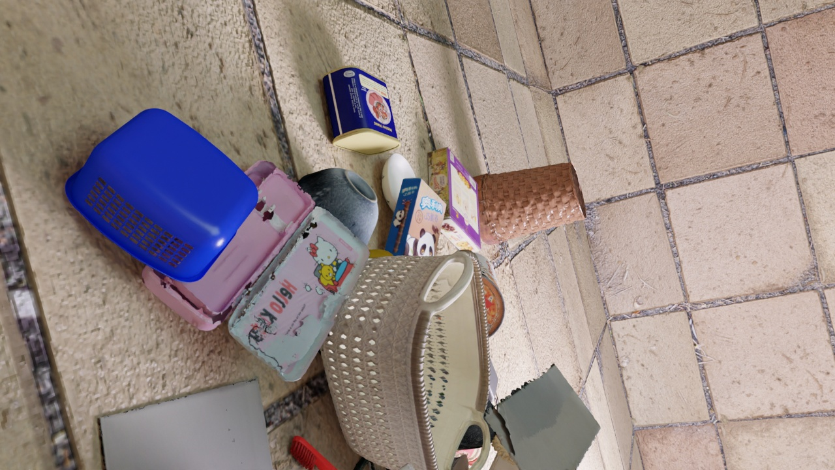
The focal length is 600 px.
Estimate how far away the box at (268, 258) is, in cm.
53.8
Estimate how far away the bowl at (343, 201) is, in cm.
67.5
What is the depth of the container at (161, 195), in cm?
44.1
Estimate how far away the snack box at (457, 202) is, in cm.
108.5
